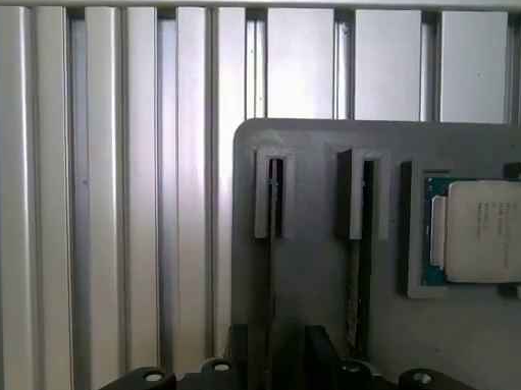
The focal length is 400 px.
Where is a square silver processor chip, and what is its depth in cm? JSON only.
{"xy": [490, 215], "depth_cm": 16.3}
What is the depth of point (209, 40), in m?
0.183
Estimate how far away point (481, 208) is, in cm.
16.3
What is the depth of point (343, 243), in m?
0.176
